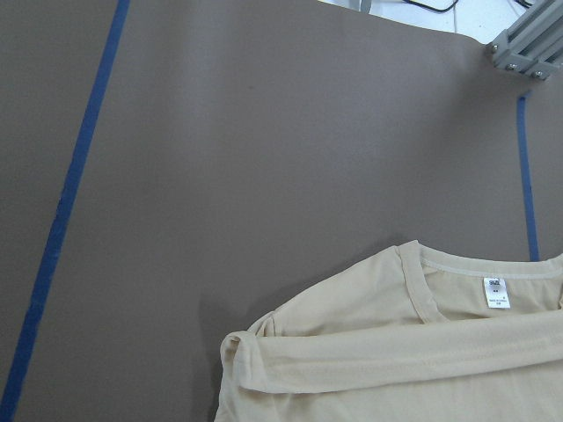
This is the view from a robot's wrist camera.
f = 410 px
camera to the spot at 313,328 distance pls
0.307 m

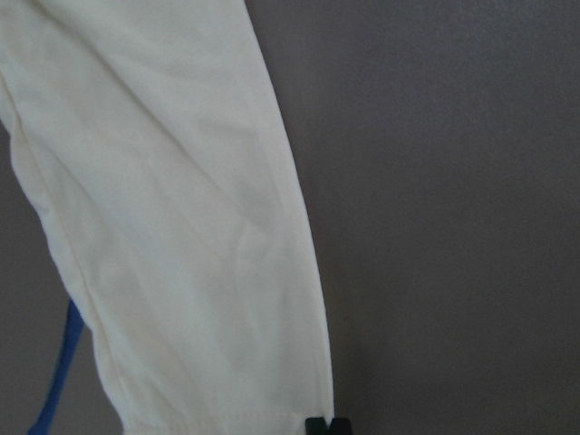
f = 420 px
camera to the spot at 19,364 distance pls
0.185 m

